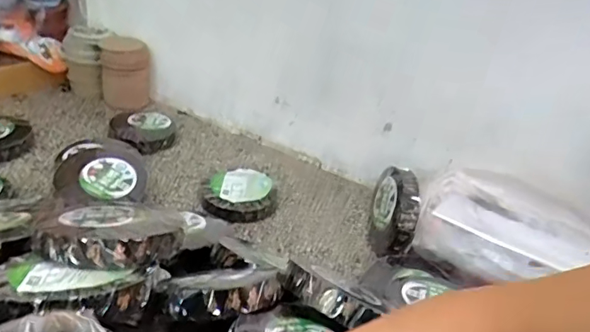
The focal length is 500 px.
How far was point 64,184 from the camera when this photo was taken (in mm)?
1109

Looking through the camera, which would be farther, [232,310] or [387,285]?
[387,285]

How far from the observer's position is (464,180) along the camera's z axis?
1.137 m

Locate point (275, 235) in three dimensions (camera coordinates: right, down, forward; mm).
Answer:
(-46, 166, 1189)

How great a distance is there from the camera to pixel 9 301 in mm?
556

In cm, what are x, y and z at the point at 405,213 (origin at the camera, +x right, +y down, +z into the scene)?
(23.7, 10.3, 106.1)

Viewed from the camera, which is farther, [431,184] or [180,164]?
[180,164]

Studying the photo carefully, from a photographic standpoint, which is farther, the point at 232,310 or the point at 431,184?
the point at 431,184

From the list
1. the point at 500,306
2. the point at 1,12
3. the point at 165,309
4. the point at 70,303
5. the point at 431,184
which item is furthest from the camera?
the point at 1,12

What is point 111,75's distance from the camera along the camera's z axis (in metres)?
1.615

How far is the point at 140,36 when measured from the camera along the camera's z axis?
5.395ft

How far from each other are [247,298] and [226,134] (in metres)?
0.963

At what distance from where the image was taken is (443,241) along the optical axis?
1040 millimetres

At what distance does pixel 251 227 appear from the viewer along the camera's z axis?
119.7 centimetres

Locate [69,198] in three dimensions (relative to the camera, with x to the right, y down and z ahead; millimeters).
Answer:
(-498, 72, 1095)

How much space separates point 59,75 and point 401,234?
1276 millimetres

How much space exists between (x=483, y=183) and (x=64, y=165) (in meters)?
0.960

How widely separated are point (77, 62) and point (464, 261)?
4.422ft

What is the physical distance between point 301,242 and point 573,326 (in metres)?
0.910

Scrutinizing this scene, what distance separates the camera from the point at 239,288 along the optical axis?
673 mm

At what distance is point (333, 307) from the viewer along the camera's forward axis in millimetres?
694

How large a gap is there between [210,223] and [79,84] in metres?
0.893

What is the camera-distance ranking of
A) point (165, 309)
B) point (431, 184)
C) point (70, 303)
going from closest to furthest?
point (70, 303)
point (165, 309)
point (431, 184)
